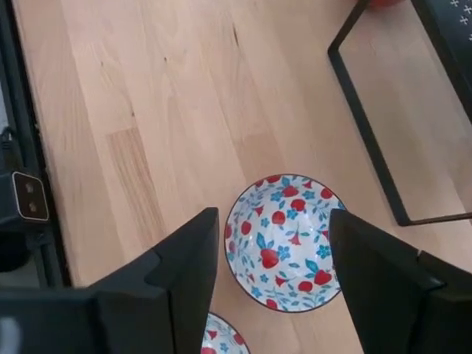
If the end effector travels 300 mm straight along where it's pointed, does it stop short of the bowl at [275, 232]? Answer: No
